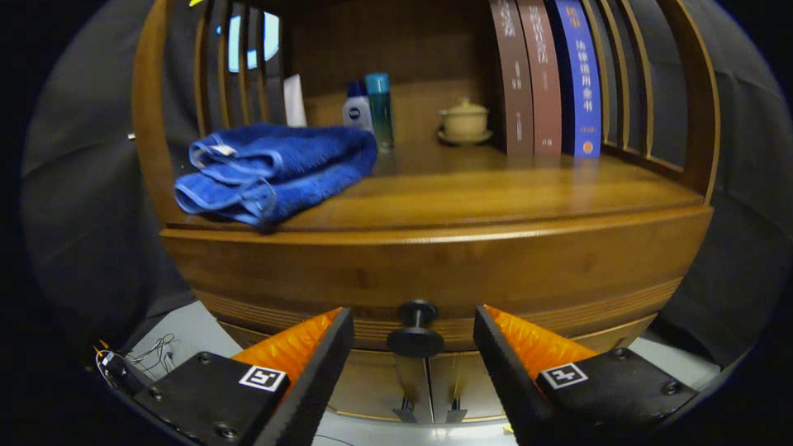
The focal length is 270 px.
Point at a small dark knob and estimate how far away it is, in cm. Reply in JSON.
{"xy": [418, 314], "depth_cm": 16.1}
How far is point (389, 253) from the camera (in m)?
0.15
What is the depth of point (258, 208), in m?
0.16
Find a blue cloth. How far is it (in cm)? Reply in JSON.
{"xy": [274, 167], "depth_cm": 18.7}
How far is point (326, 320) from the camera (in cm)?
12.5
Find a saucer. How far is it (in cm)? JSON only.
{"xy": [462, 140], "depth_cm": 38.7}
